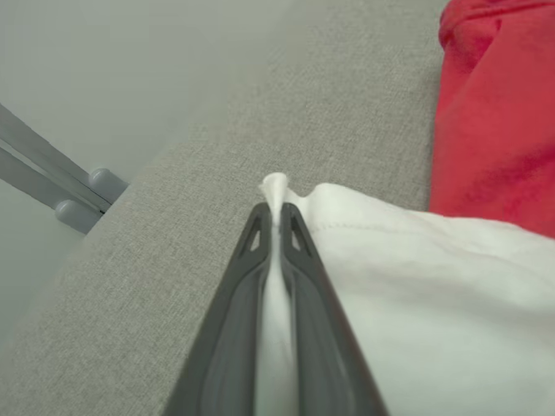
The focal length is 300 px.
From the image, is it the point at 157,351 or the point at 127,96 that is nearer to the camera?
the point at 157,351

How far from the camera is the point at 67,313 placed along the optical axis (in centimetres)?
19.8

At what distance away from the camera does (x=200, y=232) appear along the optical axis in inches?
7.58

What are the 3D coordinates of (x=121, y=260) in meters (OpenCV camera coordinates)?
(-0.109, 0.037, 0.206)

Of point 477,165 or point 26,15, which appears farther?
point 26,15

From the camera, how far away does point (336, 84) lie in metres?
0.229

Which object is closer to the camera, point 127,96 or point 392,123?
point 392,123

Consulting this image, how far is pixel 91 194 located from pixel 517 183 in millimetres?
568

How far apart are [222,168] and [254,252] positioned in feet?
0.486

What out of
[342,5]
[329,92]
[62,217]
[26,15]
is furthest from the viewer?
[62,217]

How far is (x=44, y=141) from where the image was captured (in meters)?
0.420

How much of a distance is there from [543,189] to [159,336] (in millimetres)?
199

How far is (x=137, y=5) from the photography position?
1.517 feet

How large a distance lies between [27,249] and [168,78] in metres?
0.380

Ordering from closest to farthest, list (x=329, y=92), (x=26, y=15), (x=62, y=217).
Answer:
(x=329, y=92)
(x=26, y=15)
(x=62, y=217)

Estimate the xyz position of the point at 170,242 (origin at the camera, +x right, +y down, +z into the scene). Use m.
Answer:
(-0.071, 0.023, 0.197)

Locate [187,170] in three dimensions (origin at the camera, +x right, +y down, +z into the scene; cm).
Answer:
(-7.3, -3.1, 23.7)

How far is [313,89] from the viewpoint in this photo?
0.769 feet

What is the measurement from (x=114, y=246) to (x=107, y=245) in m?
0.011

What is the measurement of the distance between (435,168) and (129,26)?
1.727 ft

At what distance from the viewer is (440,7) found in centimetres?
24.4

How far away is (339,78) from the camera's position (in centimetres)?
23.2

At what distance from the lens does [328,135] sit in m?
0.202
